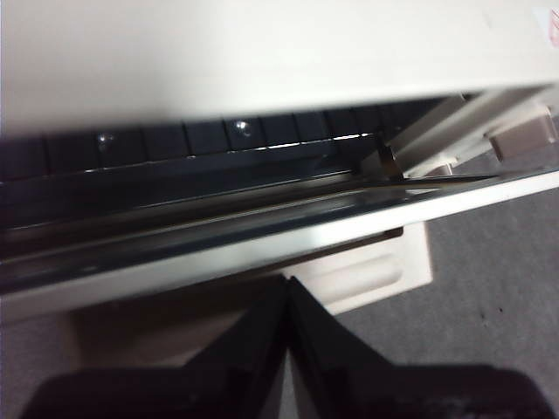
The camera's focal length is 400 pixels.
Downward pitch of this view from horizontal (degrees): 67 degrees
